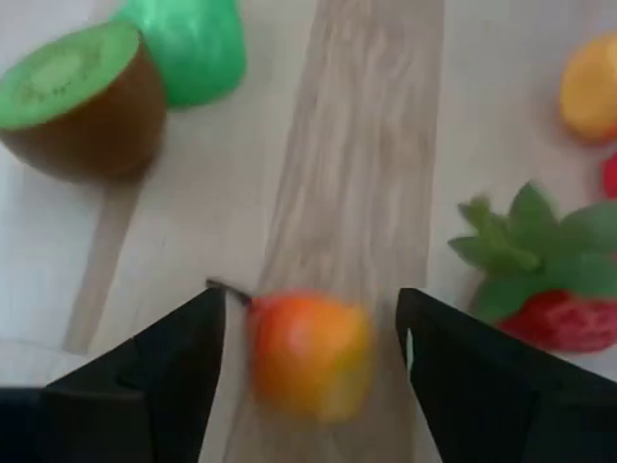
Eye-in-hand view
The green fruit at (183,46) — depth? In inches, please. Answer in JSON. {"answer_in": 5.0}
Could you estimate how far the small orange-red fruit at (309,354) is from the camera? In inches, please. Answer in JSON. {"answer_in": 3.9}
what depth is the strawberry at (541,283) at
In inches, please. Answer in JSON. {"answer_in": 3.7}
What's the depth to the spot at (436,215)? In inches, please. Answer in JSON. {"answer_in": 5.0}
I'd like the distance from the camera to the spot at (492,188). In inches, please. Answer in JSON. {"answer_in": 5.1}
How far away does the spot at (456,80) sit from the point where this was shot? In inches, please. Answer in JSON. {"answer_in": 5.7}
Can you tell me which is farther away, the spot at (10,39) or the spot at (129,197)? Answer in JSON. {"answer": "spot at (10,39)"}
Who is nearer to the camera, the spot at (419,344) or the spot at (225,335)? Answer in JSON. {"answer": "spot at (419,344)"}
